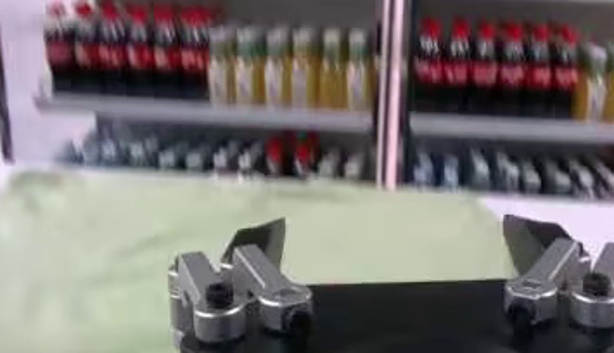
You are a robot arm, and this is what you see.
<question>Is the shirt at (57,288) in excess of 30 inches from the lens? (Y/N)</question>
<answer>N</answer>
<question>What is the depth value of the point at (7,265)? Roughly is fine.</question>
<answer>~14 inches</answer>
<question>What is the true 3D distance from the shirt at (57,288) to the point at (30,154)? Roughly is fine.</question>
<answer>~67 inches</answer>
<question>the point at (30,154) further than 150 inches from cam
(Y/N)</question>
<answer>N</answer>
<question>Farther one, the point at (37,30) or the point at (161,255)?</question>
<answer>The point at (37,30)</answer>
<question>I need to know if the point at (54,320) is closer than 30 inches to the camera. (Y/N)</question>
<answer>Y</answer>
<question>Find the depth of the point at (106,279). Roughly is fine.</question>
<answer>~14 inches</answer>
